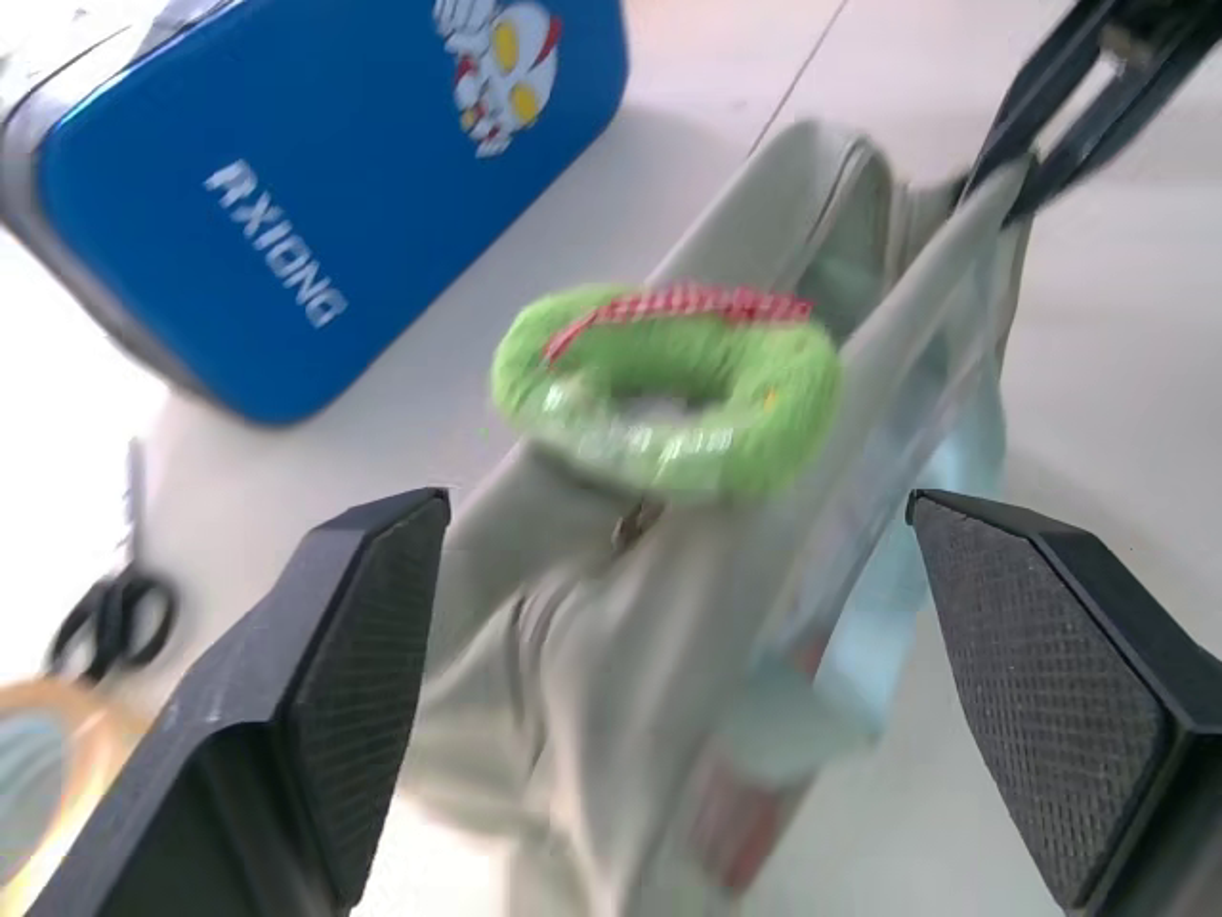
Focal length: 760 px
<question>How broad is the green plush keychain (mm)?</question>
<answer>around 69 millimetres</answer>
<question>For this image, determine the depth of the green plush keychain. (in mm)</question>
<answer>around 156 millimetres</answer>
